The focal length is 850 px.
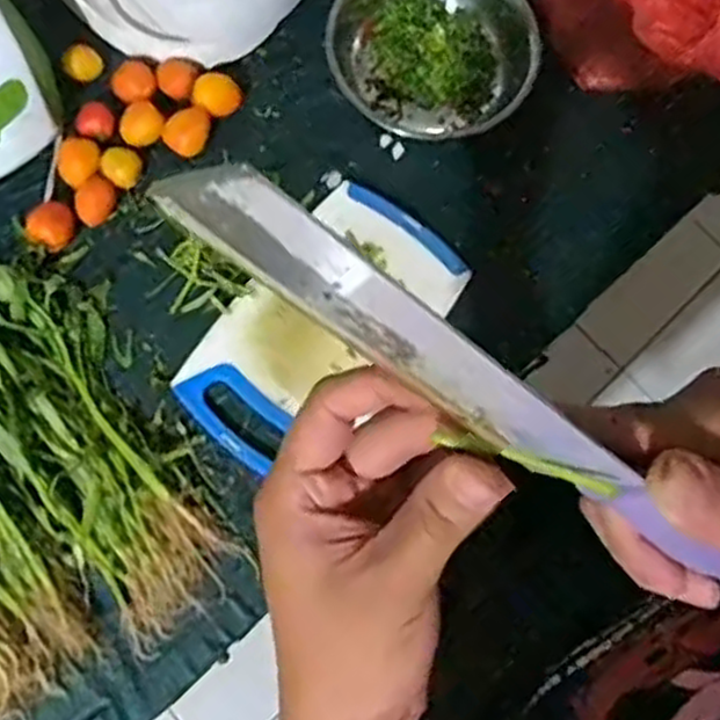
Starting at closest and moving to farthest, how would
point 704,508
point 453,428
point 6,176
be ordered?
point 704,508
point 453,428
point 6,176

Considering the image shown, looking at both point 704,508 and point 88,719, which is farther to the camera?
point 88,719

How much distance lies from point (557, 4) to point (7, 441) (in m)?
0.584

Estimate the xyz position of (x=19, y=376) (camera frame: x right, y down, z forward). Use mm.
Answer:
(-263, 11, 650)

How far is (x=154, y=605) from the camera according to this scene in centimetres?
66.2

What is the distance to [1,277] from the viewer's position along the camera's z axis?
0.655 m

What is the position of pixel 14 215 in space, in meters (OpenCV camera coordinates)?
(-0.300, -0.127, 0.713)

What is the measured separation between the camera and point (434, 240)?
2.354 ft

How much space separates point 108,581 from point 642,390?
3.465 ft

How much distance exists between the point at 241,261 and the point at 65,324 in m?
0.151

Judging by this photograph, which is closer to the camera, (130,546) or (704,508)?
(704,508)

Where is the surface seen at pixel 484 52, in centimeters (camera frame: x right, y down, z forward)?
(11.4, -28.2, 74.9)

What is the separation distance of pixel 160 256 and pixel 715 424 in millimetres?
529

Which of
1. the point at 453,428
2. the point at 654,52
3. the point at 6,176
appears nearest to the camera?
the point at 453,428

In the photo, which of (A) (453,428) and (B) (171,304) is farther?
(B) (171,304)

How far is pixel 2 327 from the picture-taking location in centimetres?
65.8

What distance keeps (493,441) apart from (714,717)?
14.0cm

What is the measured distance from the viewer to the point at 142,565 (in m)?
0.654

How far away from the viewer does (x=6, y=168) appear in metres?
0.684

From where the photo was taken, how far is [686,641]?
14.59 inches

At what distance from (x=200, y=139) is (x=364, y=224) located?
6.29 inches

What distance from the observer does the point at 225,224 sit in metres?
0.705

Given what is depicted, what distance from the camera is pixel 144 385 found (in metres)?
0.695
